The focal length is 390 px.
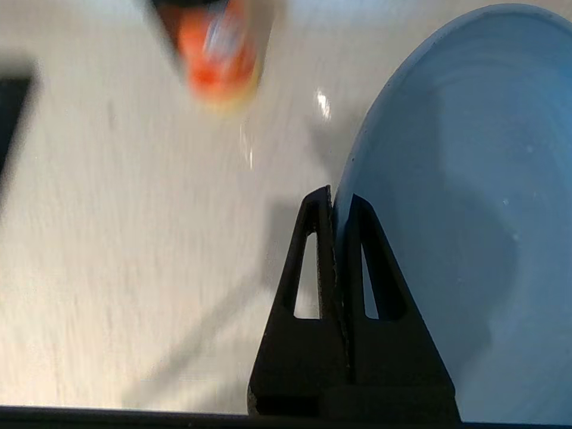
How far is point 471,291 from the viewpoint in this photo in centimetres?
18.7

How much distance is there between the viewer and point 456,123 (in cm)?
16.7

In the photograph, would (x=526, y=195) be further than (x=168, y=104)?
No

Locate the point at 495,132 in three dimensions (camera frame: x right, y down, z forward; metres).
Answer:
(0.098, -0.038, 0.178)

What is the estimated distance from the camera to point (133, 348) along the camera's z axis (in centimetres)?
25.5

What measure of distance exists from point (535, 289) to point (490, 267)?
0.109 feet

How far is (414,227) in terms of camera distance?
16.9cm

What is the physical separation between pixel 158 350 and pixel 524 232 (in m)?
0.23

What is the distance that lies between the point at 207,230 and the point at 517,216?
200mm

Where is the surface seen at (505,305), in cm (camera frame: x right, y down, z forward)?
(11.3, 4.7, 19.5)

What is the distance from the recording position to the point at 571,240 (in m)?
0.20

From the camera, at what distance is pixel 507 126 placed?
0.590 feet

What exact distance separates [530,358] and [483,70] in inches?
5.66

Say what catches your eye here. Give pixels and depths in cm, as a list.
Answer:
- plate (507, 226): 19.3 cm

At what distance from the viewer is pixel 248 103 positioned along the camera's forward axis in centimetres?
33.1

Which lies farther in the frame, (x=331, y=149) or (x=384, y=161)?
(x=331, y=149)

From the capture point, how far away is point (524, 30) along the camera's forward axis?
0.16 metres
